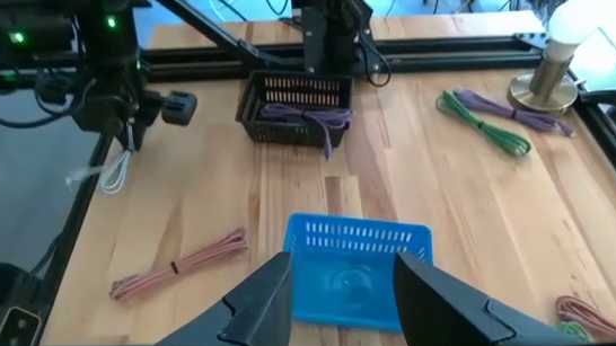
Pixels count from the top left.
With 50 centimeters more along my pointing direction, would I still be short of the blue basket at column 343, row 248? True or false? False.
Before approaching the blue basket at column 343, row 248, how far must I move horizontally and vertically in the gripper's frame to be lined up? Right: 2.4 centimeters; down: 14.7 centimeters.
